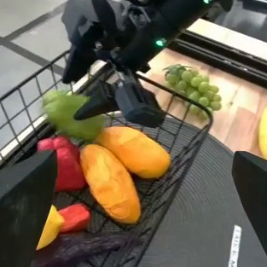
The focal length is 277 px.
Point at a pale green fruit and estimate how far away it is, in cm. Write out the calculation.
Location: (67, 112)
Endpoints: (43, 99), (102, 129)
Size in pixels = √((102 − 43)² + (129 − 99)²) = 66 px
Physical size ≈ 9.4 cm
Distance = focal length × physical size / size in pixels = 277 × 9.4 / 66 = 39.5 cm
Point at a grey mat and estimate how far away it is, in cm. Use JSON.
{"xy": [226, 207], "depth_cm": 38.7}
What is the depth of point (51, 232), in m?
0.283
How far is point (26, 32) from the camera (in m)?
2.110
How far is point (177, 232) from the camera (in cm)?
35.7
